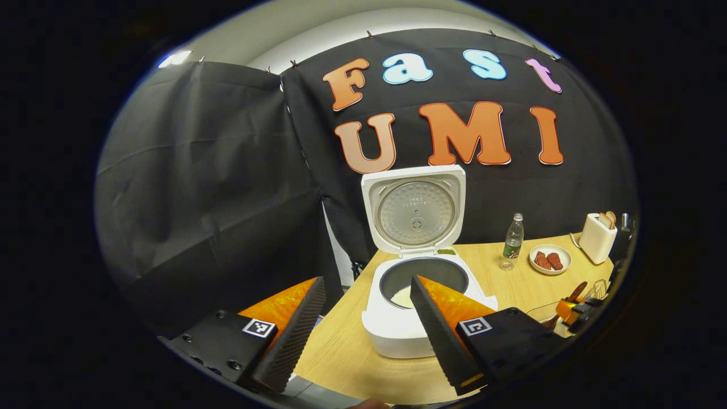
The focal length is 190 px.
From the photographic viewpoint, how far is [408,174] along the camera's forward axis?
0.372 meters

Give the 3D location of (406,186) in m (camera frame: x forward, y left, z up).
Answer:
(0.397, -0.095, 0.053)

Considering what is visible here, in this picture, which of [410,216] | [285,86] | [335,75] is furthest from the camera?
[285,86]

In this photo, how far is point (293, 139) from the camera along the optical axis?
0.996 meters

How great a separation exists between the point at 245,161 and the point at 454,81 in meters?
0.997

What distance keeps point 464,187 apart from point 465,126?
0.431 meters

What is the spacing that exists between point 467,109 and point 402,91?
12.15 inches

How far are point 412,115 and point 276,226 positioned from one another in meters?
0.842

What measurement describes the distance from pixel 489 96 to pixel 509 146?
251 mm

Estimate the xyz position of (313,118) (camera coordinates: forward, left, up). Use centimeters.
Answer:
(97.6, 31.5, 62.8)

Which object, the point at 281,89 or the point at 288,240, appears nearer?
the point at 288,240

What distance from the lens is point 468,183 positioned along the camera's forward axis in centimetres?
67.1

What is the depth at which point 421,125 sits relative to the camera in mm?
678

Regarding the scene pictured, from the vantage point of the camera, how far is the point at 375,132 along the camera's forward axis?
2.659 ft

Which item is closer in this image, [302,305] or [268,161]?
[302,305]

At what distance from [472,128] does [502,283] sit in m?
0.651

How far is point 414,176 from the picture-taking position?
0.371 meters

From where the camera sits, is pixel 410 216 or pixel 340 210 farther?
pixel 340 210

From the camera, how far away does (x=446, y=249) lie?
714mm

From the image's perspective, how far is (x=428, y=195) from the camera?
39.6 cm

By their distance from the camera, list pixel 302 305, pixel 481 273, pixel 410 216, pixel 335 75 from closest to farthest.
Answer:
pixel 302 305
pixel 410 216
pixel 481 273
pixel 335 75

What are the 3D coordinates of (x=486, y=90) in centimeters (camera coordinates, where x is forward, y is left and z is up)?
(46.7, -50.4, 54.8)

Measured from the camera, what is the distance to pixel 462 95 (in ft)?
1.744
